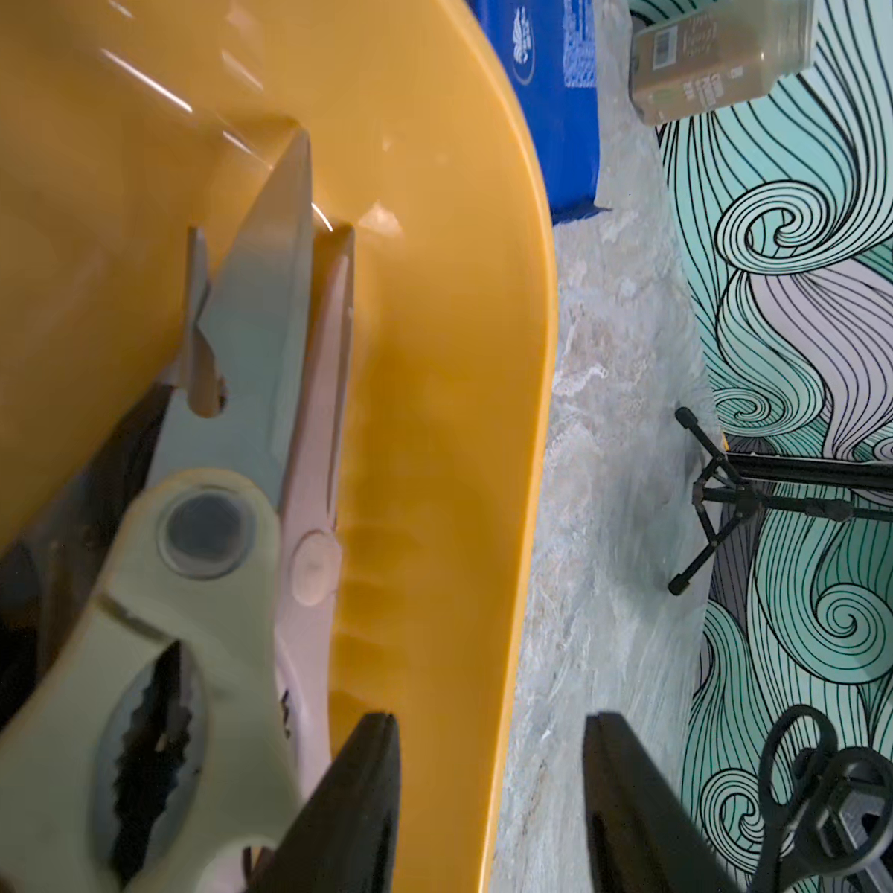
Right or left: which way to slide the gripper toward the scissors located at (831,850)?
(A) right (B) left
A
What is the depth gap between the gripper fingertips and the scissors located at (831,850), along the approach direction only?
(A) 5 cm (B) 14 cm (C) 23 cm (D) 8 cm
D
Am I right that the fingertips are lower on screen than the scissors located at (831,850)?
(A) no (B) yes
A
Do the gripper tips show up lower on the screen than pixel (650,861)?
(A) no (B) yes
A
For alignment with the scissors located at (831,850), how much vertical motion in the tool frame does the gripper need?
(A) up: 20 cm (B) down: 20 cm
B
